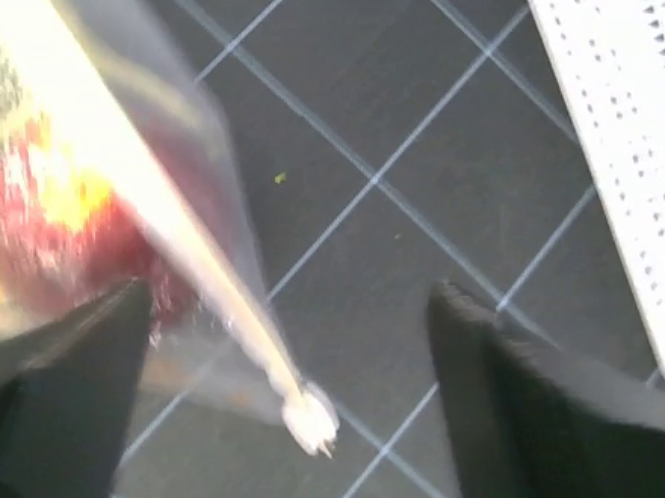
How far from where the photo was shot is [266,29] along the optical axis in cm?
32.4

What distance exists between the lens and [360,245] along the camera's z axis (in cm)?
33.1

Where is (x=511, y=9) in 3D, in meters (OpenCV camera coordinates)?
(0.109, -0.146, 0.359)

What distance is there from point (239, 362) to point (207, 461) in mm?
53

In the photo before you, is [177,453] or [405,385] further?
[405,385]

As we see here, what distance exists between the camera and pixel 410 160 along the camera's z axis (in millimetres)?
340

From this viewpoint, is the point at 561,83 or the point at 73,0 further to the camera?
the point at 561,83

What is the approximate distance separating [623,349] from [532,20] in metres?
0.207

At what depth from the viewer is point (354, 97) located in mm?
334

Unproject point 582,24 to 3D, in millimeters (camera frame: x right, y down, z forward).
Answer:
(152, -137, 362)

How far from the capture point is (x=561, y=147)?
0.363 metres

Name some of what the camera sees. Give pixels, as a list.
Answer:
- red fruit (53, 233)
- pale zipper (207, 270)

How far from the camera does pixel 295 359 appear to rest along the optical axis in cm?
32.1

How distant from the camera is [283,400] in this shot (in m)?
0.318

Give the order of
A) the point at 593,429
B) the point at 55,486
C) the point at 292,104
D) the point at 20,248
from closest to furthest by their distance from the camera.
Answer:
the point at 593,429 < the point at 55,486 < the point at 20,248 < the point at 292,104

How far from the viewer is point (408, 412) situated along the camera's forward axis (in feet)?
1.095

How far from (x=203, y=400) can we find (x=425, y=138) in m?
0.191

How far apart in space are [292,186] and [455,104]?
0.109 metres
